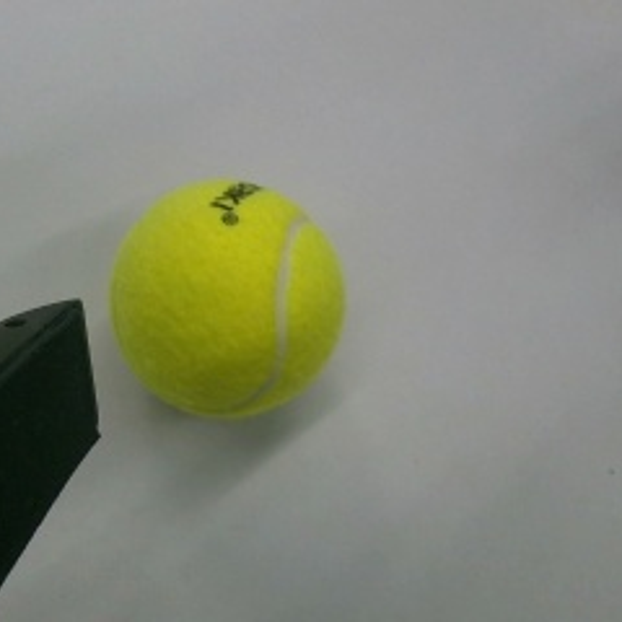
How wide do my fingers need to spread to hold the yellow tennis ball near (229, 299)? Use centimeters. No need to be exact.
I'd estimate 6 centimeters.

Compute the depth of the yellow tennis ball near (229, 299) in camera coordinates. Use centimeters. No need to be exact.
13 centimeters.

